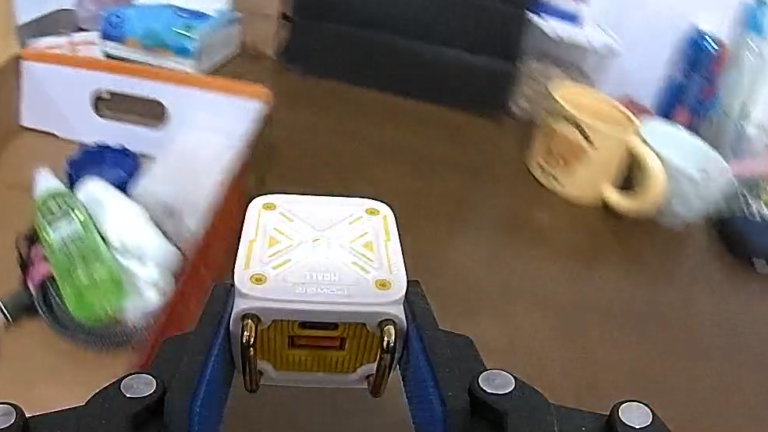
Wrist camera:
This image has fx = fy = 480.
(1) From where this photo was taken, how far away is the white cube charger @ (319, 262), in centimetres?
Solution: roughly 10.8 cm
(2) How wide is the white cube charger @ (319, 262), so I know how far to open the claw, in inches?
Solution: roughly 1.4 in
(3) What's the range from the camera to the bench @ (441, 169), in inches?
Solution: roughly 15.9 in
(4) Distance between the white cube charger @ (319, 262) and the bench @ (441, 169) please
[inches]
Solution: roughly 12.4 in
